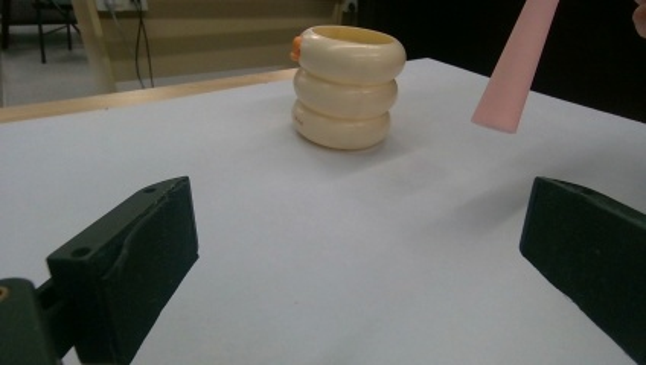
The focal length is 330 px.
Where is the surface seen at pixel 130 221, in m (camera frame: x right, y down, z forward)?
(-0.039, 0.008, 0.066)

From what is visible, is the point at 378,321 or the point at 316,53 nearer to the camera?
the point at 378,321

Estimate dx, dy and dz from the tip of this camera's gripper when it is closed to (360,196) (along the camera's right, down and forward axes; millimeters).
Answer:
(20, 10, 157)

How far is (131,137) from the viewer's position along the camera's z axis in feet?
1.022

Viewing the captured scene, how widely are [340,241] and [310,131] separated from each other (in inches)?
5.21

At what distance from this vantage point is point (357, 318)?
0.177 metres

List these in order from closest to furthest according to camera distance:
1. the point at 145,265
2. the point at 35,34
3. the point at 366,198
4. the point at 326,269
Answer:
the point at 145,265, the point at 326,269, the point at 366,198, the point at 35,34

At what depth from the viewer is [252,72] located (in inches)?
66.54

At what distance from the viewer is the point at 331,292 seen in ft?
0.621

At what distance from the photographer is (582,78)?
2.367 feet

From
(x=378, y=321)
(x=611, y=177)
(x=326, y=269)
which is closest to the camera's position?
(x=378, y=321)

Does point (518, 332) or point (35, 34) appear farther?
point (35, 34)

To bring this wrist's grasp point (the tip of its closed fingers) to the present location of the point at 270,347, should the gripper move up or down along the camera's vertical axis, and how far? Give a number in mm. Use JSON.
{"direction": "down", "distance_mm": 78}

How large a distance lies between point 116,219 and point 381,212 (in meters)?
0.207

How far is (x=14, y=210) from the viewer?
218 mm

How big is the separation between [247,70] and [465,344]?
1.698 meters

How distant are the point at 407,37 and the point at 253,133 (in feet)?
3.613

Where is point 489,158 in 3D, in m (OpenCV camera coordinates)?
(0.174, -0.025, 0.345)

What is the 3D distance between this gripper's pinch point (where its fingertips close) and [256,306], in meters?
0.103

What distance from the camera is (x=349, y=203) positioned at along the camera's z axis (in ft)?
0.855

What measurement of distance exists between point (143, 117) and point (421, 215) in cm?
29.5

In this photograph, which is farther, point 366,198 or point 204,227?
point 366,198

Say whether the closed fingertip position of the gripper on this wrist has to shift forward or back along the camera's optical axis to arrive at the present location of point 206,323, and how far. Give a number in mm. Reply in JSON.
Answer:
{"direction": "forward", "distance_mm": 56}

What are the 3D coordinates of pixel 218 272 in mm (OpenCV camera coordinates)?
(-61, 53, 193)

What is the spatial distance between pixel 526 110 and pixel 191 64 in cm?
142.5

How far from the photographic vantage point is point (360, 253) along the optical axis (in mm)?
218

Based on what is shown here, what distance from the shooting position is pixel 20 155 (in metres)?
0.270
